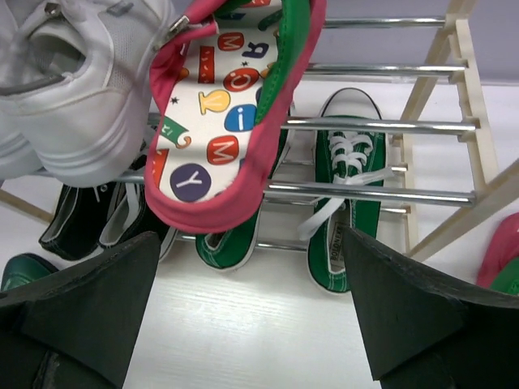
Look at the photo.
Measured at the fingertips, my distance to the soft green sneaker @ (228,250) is 7 inches.
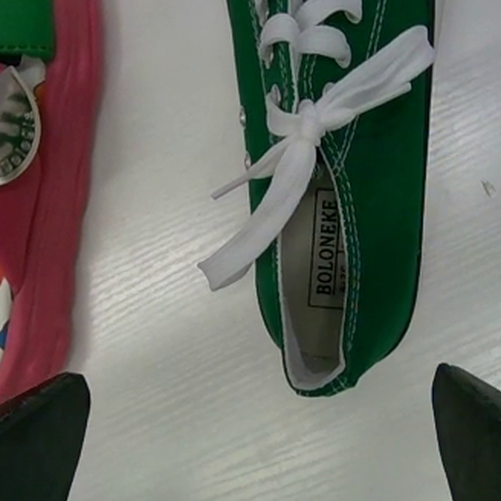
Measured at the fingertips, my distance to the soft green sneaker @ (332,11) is 5 inches.
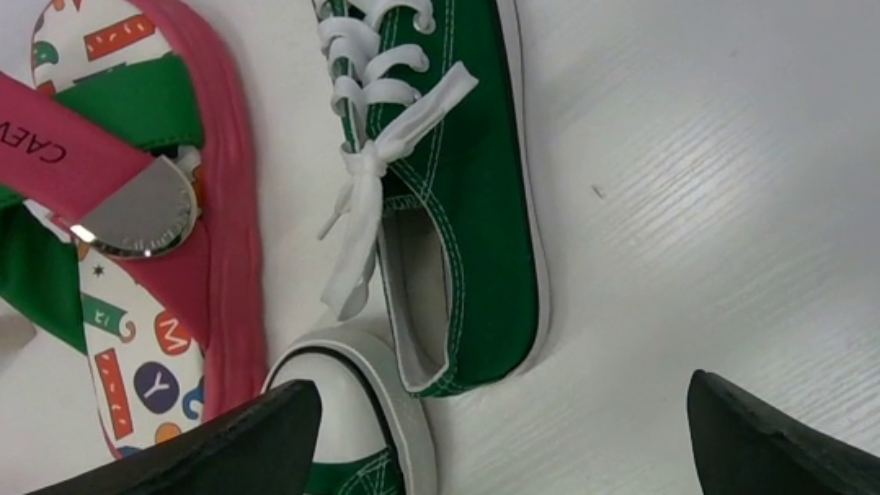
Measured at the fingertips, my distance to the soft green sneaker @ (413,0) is 7 inches.
